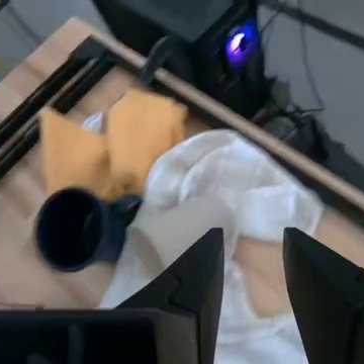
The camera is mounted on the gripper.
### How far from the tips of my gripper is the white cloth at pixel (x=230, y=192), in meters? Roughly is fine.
0.34

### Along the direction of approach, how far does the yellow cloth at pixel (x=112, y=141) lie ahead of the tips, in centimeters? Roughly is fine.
37

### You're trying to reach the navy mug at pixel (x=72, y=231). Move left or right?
left

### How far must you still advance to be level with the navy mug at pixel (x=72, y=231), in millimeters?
287

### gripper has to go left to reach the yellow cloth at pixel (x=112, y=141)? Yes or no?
yes

